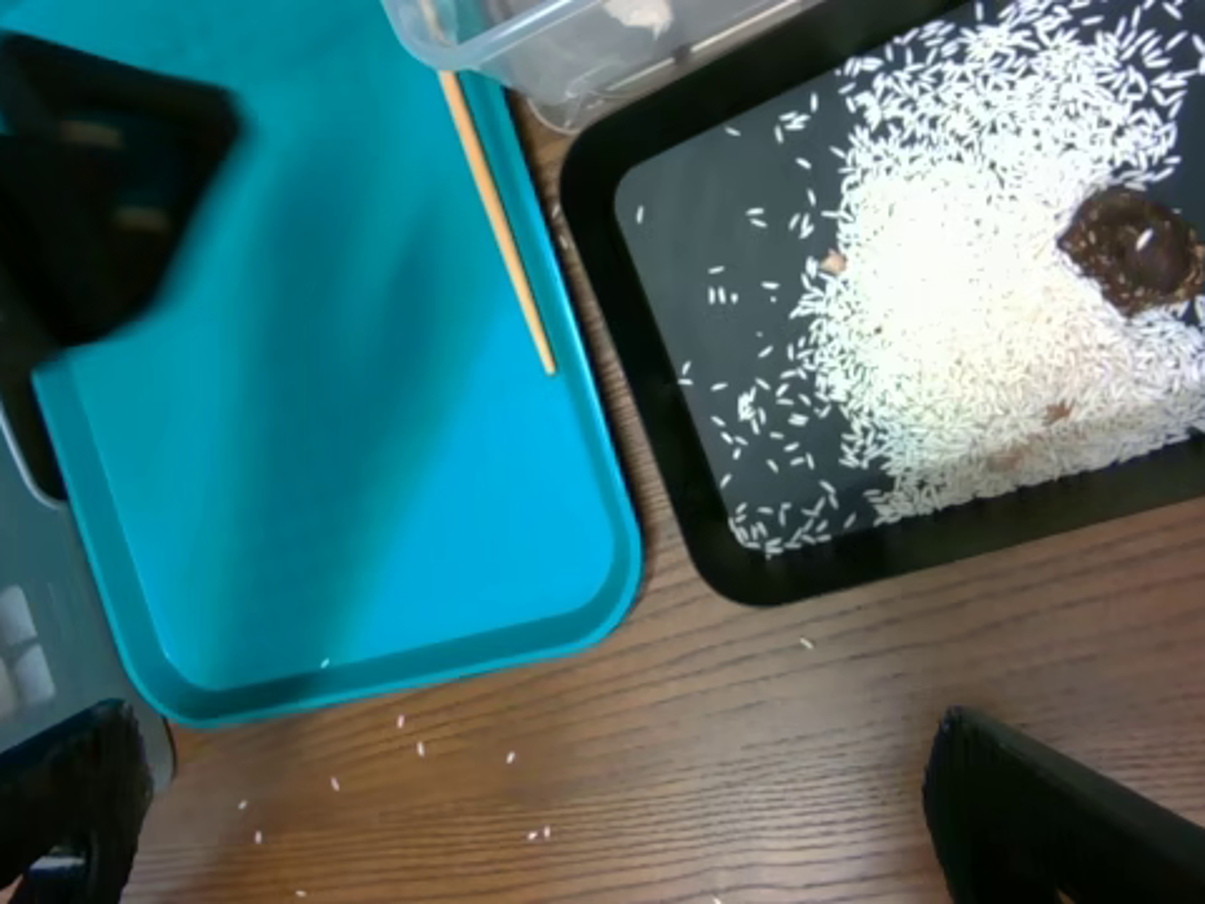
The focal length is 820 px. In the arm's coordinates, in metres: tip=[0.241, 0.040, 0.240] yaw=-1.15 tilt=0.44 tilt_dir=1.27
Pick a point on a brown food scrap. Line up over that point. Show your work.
Brown food scrap: pixel (1133, 247)
Spot straight below the gripper: (742, 456)
Error right in the image ≈ 0.120 m
Error up in the image ≈ 0.077 m
Image right, in the arm's axes = (cos(yaw), sin(yaw)) = (cos(-1.15), sin(-1.15)) = (0.408, -0.913)
Image up, in the arm's axes = (-sin(yaw), cos(yaw)) = (0.913, 0.408)
Move = error right × image right + error up × image up = 0.120 × (0.408, -0.913) + 0.077 × (0.913, 0.408) = (0.119, -0.078) m
Target = tip + move = (0.241, 0.040) + (0.119, -0.078) = (0.360, -0.038) m
Length of the move = √(0.119² + (-0.078)²) = 0.142 m
Lined up before the move (within 0.02 m)? 0.142 ≥ 0.02, so no
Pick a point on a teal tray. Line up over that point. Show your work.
Teal tray: pixel (347, 478)
Spot straight below the gripper: (742, 456)
Error right in the image ≈ -0.185 m
Error up in the image ≈ -0.022 m
Image right, in the arm's axes = (cos(yaw), sin(yaw)) = (cos(-1.15), sin(-1.15)) = (0.408, -0.913)
Image up, in the arm's axes = (-sin(yaw), cos(yaw)) = (0.913, 0.408)
Move = error right × image right + error up × image up = -0.185 × (0.408, -0.913) + (-0.022) × (0.913, 0.408) = (-0.096, 0.160) m
Target = tip + move = (0.241, 0.040) + (-0.096, 0.160) = (0.145, 0.200) m
Length of the move = √((-0.096)² + 0.160²) = 0.187 m
Lined up before the move (within 0.02 m)? 0.187 ≥ 0.02, so no
